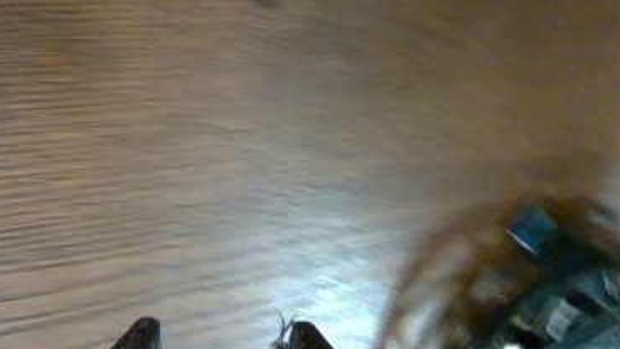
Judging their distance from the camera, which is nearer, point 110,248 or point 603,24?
point 110,248

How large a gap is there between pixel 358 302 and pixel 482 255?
4.4cm

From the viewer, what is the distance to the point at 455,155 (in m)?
0.161

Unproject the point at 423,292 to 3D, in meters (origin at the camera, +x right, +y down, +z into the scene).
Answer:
(0.035, 0.037, 0.178)

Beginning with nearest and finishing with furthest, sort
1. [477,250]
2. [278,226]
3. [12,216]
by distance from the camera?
[12,216], [278,226], [477,250]

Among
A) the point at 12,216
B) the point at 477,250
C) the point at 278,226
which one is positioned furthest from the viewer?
the point at 477,250

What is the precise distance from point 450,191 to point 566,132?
4.1cm

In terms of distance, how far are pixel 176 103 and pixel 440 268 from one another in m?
0.100

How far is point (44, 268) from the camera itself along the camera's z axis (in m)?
0.124

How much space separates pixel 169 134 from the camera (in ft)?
0.407

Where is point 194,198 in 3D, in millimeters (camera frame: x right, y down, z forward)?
(-29, 6, 133)

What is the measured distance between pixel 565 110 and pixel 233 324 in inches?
4.54

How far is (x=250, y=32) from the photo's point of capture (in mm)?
123

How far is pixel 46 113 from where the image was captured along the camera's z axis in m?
0.111

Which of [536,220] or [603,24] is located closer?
[603,24]

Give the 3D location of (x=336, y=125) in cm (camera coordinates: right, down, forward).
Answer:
(0.6, -1.3, 14.2)

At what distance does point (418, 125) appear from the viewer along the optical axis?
152mm

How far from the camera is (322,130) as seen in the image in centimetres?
14.0

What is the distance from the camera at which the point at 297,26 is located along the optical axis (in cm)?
12.7

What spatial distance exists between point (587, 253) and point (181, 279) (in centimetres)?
13.9

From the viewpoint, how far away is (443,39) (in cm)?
14.5

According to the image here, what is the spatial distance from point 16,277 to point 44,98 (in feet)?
0.146
